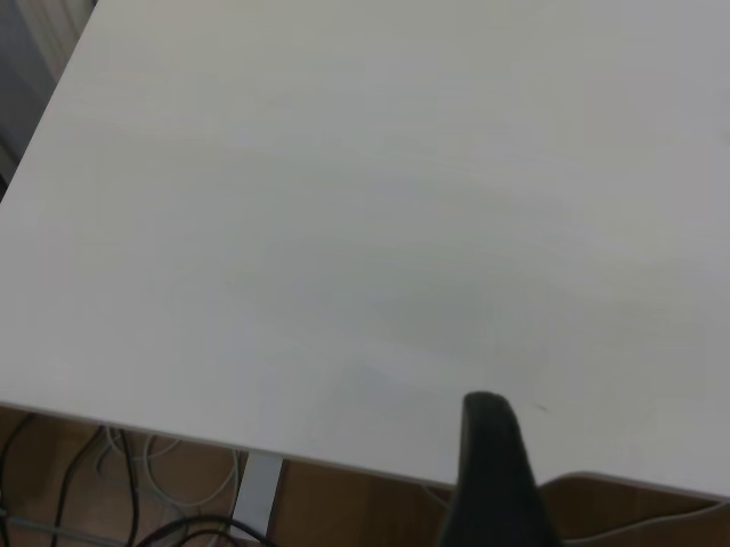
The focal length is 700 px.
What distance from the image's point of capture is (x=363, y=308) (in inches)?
19.46

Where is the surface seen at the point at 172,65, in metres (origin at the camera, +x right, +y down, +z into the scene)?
(-0.167, -0.181, 0.587)

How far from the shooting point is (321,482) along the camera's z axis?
116.8 cm

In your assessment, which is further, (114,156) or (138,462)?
(138,462)

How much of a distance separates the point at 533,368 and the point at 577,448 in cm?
5.9

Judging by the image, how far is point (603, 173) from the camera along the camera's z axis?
553 millimetres

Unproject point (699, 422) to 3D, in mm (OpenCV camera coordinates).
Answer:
(217, 93, 467)

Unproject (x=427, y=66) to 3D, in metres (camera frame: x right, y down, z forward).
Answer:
(0.046, -0.183, 0.596)

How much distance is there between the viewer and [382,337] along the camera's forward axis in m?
0.485

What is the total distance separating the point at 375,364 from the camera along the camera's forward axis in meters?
0.476

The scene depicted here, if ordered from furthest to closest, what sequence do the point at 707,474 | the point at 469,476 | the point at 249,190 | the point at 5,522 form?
the point at 5,522, the point at 249,190, the point at 707,474, the point at 469,476

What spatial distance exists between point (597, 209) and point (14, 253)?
0.431m

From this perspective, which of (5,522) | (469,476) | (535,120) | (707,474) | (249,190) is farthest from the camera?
(5,522)

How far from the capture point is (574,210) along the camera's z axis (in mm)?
538

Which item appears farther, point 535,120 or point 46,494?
point 46,494

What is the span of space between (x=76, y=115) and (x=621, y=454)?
477 millimetres

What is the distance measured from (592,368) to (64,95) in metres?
0.460

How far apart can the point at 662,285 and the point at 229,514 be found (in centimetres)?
87.7

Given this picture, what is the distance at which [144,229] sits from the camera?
20.36 inches

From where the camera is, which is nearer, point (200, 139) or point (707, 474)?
point (707, 474)

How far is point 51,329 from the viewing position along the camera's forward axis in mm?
479

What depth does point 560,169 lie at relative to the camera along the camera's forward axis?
0.554m

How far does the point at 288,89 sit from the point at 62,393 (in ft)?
0.965
